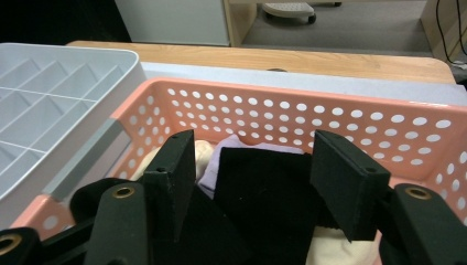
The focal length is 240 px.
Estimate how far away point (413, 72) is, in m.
0.352
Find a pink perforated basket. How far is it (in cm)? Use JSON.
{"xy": [411, 134], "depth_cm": 19.3}
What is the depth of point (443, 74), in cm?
34.0
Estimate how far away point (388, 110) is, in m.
0.186
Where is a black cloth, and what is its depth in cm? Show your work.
Pixel: (267, 197)
Endpoints: (216, 202), (317, 212)
Apparent span = √((317 - 216)² + (212 - 202)²) = 101 px
Physical span ≈ 7.4 cm
Distance = focal length · physical span / apparent span = 240 · 7.4 / 101 = 17.6 cm
